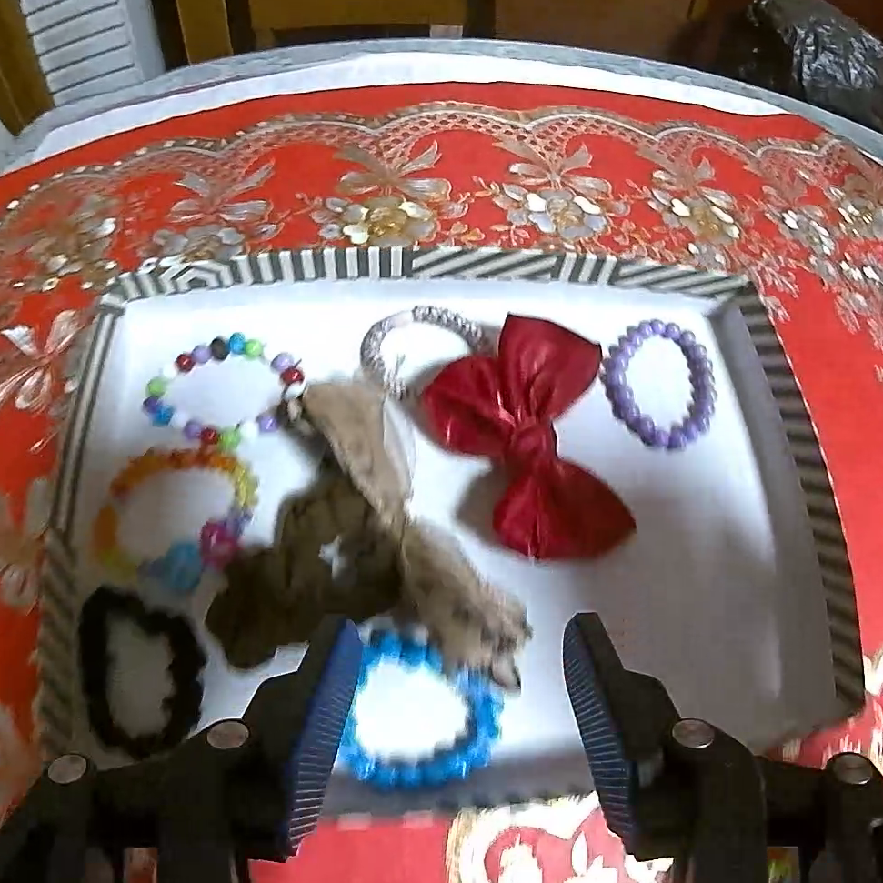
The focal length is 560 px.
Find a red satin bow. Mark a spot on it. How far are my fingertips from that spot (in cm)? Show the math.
Where the fingertips would meet: at (463, 630), depth ≈ 13.1 cm
Red satin bow: at (496, 409), depth ≈ 22.7 cm
Ahead = object depth - fingertip depth = 22.7 - 13.1 = 9.6 cm
Right of the fingertips ≈ 1.3 cm
Down from the fingertips ≈ -6.5 cm
Total distance = sqrt(ahead^2 + right^2 + down^2) = sqrt(9.6^2 + 1.3^2 + (-6.5)^2) = 11.7 cm
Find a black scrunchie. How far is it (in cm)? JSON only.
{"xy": [106, 602], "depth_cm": 19.3}
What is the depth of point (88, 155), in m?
0.305
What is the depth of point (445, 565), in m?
0.188
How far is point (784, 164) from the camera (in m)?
0.387
